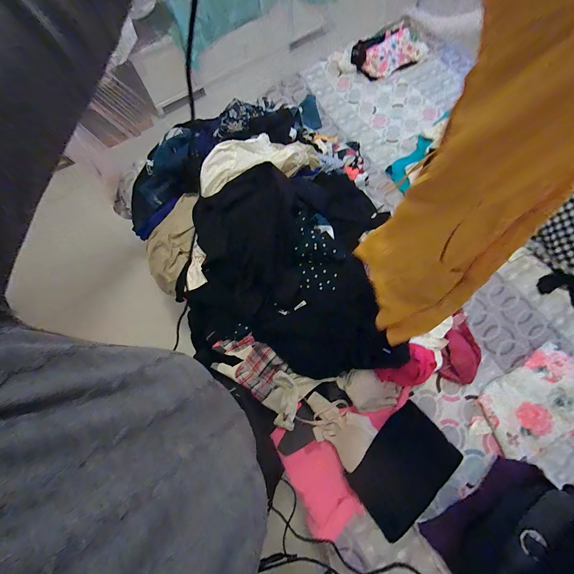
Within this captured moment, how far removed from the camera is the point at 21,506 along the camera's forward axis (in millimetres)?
137

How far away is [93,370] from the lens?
0.20 metres

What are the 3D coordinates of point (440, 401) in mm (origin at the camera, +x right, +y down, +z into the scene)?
(474, 355, 819)

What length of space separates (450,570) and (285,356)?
65.6cm

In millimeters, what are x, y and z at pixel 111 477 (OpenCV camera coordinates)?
(-113, 123, 171)

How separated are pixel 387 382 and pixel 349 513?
1.216 ft

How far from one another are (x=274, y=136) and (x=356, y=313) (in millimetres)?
742

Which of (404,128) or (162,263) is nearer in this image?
(162,263)

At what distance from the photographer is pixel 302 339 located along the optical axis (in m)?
0.87

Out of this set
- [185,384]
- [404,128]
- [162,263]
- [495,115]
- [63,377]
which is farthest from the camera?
[404,128]

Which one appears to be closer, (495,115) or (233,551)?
(233,551)

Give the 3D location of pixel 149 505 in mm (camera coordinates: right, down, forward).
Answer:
(-88, 140, 170)

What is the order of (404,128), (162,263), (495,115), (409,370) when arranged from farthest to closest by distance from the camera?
(404,128), (162,263), (409,370), (495,115)

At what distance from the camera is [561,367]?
2.612 ft

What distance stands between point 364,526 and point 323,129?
1483 millimetres

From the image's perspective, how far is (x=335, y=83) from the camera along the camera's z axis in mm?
1323

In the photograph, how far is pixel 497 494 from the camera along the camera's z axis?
692mm

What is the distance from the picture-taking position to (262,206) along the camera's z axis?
84.9cm

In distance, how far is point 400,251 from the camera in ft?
2.13

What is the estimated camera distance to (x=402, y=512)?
0.73 meters

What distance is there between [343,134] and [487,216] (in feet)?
3.50

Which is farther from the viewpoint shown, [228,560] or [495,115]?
[495,115]

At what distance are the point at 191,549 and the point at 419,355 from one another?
74.8 centimetres
